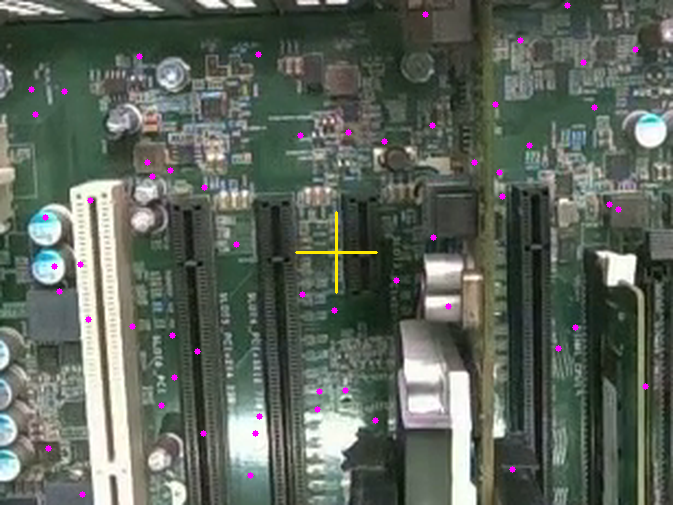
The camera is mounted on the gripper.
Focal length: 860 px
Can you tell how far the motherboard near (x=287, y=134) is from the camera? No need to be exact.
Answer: 209 millimeters.
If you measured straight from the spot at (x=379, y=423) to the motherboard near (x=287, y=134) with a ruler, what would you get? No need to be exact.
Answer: 76 millimeters.
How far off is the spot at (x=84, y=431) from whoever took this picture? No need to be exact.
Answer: 221 millimeters.
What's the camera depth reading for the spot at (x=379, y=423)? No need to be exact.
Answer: 221 millimeters.
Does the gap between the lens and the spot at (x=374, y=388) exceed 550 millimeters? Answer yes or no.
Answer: No.
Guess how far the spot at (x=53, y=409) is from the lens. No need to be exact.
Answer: 220 millimeters.
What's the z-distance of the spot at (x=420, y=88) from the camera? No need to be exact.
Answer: 208 millimeters.
